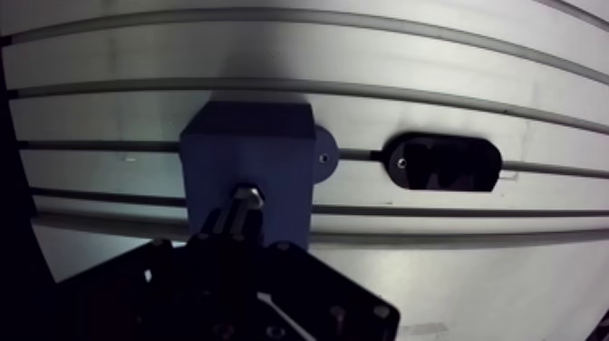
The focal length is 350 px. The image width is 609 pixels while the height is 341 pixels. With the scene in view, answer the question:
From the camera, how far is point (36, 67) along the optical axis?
0.218 m

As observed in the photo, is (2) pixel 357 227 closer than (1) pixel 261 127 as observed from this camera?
No

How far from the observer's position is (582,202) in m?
0.289

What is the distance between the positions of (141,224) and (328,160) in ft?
0.575

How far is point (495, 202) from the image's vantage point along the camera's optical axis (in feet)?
0.932

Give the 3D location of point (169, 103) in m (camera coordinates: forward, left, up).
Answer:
(0.240, 0.097, 0.056)

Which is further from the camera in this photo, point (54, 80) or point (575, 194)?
point (575, 194)

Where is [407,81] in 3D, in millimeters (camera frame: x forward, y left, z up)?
(236, -77, 71)

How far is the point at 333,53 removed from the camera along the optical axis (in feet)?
0.745

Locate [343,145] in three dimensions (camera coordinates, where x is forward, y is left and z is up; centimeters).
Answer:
(25.8, -3.2, 2.6)

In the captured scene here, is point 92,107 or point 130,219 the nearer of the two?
point 92,107

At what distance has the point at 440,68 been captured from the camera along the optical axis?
23.0 centimetres

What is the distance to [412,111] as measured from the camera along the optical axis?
0.246m

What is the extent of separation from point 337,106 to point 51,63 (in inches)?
9.28

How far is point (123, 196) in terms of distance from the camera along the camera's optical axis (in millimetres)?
281

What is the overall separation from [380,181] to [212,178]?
0.457 ft

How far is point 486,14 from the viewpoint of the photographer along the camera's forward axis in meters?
0.210

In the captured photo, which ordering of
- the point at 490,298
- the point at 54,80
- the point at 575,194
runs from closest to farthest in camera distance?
the point at 54,80 → the point at 575,194 → the point at 490,298

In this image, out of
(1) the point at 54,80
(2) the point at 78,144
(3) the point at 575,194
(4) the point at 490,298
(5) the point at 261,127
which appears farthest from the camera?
(4) the point at 490,298

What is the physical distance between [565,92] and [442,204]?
0.157 metres

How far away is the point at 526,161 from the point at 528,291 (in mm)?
175

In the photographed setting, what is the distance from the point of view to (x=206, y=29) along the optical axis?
0.217 meters

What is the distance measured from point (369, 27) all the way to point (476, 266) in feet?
0.801
